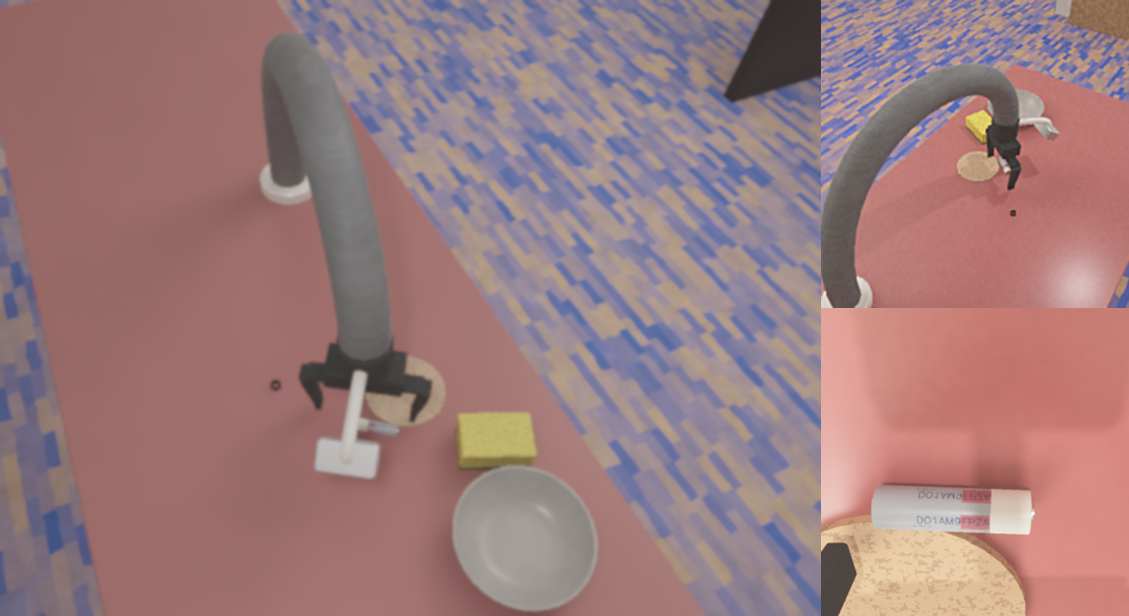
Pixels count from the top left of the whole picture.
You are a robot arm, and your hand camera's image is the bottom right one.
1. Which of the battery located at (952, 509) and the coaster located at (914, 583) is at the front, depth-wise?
battery
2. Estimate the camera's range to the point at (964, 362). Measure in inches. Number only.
4
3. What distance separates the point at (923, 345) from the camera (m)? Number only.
0.10
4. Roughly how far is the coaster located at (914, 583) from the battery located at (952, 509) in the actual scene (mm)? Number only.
52
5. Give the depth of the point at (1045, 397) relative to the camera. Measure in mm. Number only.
109
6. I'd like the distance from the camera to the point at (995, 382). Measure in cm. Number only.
11
